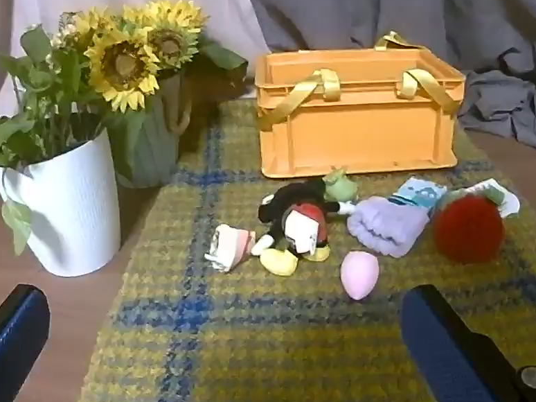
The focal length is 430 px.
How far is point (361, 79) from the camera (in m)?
0.679
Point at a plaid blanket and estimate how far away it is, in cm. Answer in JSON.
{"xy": [264, 389], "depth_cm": 29.7}
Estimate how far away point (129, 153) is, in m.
0.499
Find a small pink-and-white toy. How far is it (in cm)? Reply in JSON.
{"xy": [230, 247], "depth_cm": 42.1}
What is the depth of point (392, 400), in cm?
26.9
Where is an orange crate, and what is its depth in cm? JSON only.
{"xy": [358, 119], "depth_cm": 54.6}
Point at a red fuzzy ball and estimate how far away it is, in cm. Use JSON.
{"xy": [469, 230], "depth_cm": 37.9}
